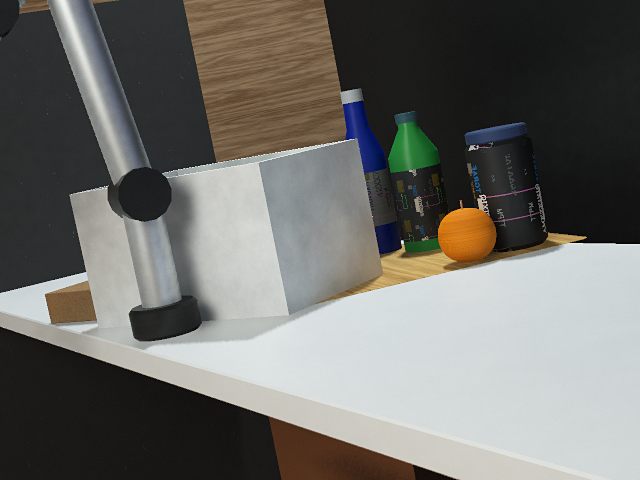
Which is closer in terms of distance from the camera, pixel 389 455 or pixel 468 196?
pixel 389 455

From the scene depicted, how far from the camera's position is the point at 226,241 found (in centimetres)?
128.8

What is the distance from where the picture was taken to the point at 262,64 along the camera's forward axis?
13.989 feet

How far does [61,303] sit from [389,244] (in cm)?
45.4

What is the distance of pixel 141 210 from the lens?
49.25 inches

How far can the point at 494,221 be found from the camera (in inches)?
55.00

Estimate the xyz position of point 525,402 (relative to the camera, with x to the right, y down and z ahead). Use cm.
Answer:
(13.5, 10.7, 75.5)

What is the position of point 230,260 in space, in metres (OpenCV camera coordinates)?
(-0.100, 0.023, 1.290)

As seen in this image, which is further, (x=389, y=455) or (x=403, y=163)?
(x=403, y=163)

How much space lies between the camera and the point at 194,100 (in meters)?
2.263

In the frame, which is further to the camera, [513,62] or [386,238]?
[513,62]

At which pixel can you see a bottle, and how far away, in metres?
[417, 185], 1.535 metres

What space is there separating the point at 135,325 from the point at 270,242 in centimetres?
17.7

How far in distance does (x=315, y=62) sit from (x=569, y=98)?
2535mm

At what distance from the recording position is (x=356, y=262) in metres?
1.374

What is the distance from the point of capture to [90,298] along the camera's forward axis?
4.941 ft

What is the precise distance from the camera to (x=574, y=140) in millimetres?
1833

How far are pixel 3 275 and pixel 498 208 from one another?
1062 mm
